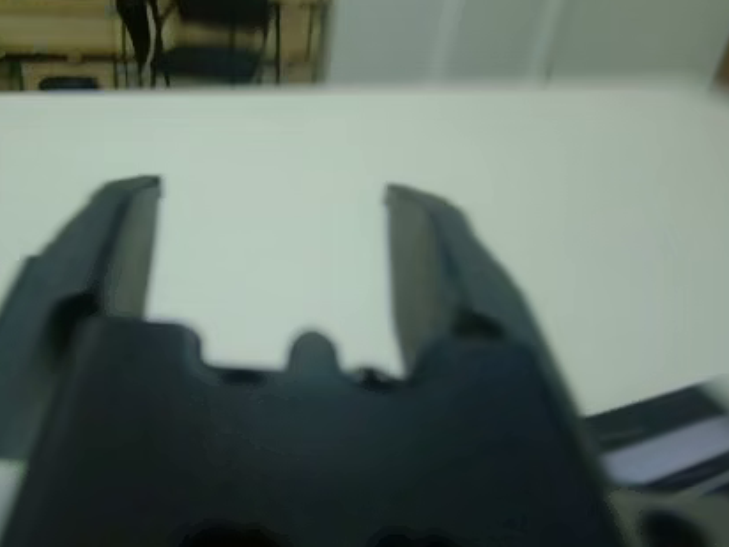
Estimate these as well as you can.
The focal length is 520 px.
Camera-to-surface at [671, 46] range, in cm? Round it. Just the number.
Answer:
257
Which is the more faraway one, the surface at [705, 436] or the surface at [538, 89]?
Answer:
surface at [538, 89]
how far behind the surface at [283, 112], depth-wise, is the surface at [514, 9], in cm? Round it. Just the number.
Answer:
234
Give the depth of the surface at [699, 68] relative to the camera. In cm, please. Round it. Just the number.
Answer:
248
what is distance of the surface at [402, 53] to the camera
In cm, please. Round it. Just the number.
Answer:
285
